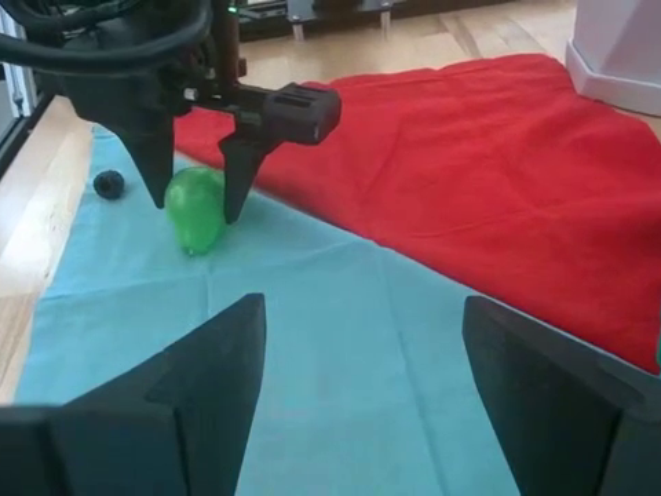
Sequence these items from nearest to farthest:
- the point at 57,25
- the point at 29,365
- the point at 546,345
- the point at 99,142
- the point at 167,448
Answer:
the point at 167,448 < the point at 546,345 < the point at 57,25 < the point at 29,365 < the point at 99,142

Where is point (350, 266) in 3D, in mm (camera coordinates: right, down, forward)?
(13, 12, 291)

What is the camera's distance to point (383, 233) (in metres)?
0.305

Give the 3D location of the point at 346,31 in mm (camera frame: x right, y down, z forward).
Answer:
(20, -268, 548)

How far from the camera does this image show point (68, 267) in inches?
12.79

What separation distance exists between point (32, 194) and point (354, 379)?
34.2 centimetres

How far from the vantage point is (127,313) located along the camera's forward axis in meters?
0.289

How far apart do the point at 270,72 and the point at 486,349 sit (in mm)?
467

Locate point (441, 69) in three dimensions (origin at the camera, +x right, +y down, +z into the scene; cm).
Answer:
(11.2, -18.0, 44.9)

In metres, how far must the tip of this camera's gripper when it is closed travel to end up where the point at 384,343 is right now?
0.148

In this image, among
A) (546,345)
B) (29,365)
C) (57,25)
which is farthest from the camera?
(29,365)

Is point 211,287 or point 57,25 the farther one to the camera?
point 211,287

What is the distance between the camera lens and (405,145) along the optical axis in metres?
0.371

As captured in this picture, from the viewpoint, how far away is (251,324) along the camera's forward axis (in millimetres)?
86

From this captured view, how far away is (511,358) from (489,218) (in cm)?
23.7

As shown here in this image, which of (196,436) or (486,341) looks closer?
(196,436)

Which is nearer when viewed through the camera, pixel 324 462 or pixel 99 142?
pixel 324 462

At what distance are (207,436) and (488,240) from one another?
261mm

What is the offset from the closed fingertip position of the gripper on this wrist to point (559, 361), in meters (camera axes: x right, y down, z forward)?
(0.027, 0.000, -0.037)

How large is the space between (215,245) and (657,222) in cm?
29.4

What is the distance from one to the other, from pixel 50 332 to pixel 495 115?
0.380 meters

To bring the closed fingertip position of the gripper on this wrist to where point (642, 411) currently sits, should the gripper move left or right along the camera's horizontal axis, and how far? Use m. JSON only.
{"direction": "right", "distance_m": 0.030}

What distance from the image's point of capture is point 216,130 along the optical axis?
41.8 centimetres

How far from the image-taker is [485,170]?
1.116ft

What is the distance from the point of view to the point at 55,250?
34.2cm

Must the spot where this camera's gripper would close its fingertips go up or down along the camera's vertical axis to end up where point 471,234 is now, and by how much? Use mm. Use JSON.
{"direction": "up", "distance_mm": 27}

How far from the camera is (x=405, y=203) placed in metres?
0.325
